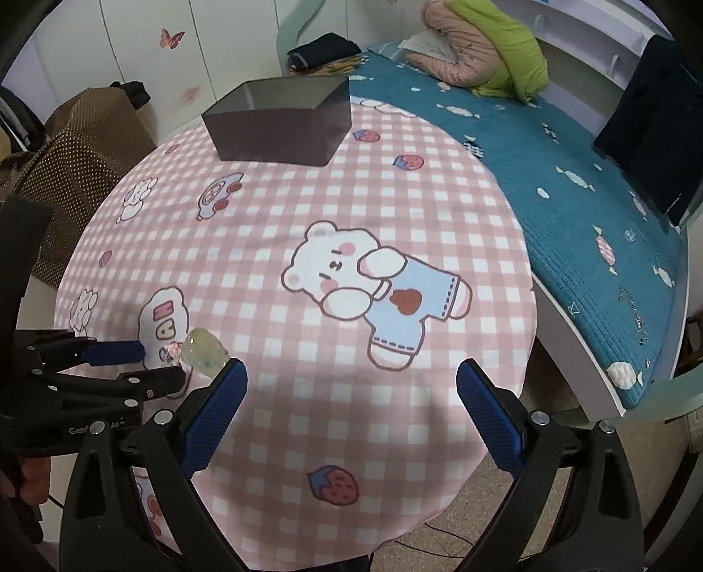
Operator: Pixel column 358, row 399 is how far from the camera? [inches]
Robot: 6.1 inches from the camera.
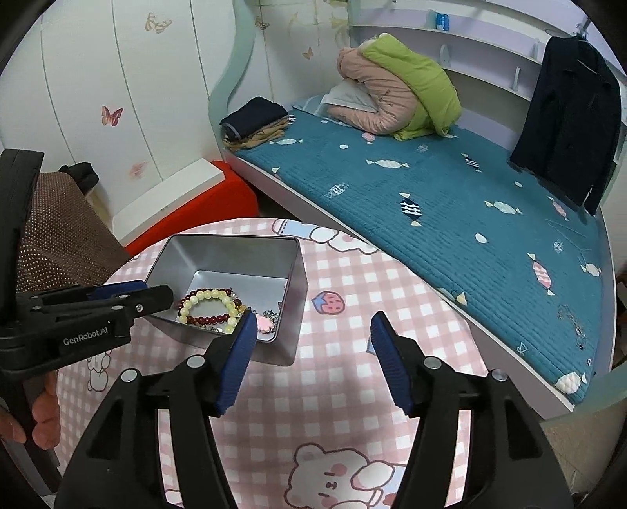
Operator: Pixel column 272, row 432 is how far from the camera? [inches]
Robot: 6.3 inches from the camera.
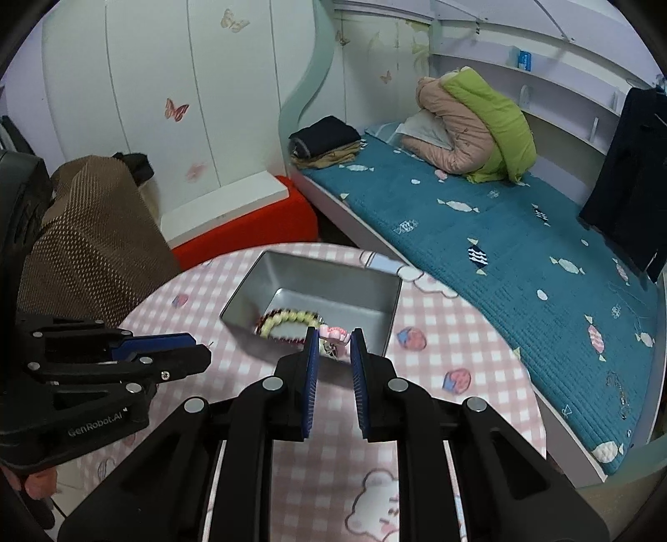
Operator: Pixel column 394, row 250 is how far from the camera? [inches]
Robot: 31.1 inches from the camera.
